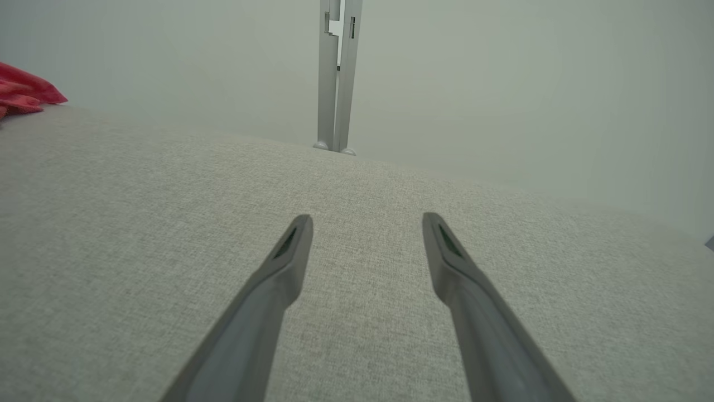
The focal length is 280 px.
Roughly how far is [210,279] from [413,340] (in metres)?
0.120

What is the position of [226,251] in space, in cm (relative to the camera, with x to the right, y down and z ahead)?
(-8.4, 3.3, 17.7)

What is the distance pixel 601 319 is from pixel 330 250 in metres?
0.181

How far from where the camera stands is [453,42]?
500 mm

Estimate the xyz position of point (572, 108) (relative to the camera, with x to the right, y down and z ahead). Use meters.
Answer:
(0.413, -0.176, 0.519)

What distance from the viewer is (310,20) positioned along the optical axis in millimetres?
535

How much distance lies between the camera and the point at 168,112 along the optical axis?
0.703m

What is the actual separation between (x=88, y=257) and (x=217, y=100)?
0.598 meters

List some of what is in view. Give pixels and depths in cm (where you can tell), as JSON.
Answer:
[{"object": "garment", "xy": [25, 92]}, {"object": "grey post", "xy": [331, 73], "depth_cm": 58.1}]

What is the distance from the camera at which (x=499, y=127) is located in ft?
1.850

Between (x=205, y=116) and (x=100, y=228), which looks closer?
(x=100, y=228)

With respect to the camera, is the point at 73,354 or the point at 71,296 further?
the point at 71,296

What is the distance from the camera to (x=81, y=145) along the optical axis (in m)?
0.272

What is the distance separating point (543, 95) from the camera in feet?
1.695

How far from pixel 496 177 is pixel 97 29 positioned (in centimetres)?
99.1

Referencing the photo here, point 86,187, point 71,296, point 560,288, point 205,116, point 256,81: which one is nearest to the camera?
point 71,296

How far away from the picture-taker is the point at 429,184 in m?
0.292

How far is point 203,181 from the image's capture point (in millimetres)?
239
